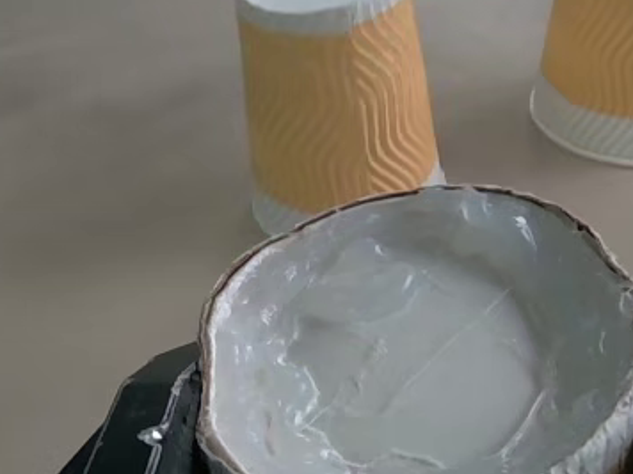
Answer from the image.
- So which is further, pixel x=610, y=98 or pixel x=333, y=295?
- pixel x=610, y=98
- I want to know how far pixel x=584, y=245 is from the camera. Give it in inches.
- 3.5 inches
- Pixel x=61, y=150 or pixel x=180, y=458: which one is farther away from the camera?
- pixel x=61, y=150
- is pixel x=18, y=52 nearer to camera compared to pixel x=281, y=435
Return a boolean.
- false
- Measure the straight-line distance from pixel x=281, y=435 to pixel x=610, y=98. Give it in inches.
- 8.9 inches
